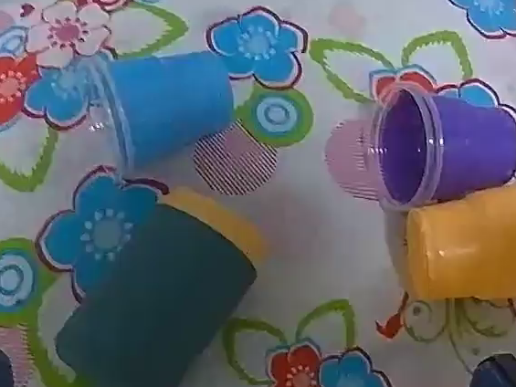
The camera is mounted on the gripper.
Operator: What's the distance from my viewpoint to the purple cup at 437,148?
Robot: 30.3 cm
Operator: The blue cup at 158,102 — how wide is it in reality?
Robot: 6.2 cm
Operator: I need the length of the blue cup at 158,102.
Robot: 8.8 cm
